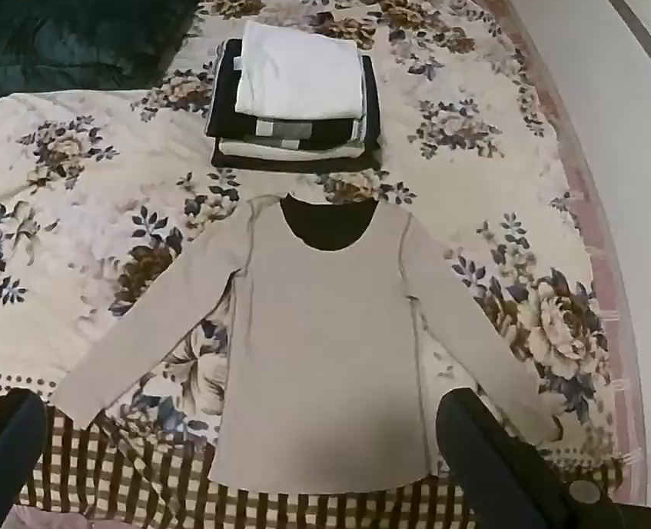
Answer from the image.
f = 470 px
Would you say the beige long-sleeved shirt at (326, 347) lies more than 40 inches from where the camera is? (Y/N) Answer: N
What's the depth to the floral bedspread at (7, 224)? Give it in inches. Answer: 27.6 inches
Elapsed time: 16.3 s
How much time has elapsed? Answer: 16.3 s
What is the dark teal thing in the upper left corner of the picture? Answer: A dark teal cloth or cushion
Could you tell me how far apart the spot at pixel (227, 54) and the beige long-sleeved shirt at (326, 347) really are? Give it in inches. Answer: 20.1 inches
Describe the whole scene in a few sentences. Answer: A light beige long-sleeved top is spread out flat on a cream bedspread with a floral pattern and a checked border. Behind it is a neat stack of folded clothes in dark and light colours, with a white one on top. Dark gripper parts show at the lower left and lower right, and a dark teal item is in the upper left corner.
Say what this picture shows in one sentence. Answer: A pale long-sleeved top is laid out on a flowered bedspread in front of a stack of folded clothes.
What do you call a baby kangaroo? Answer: A joey
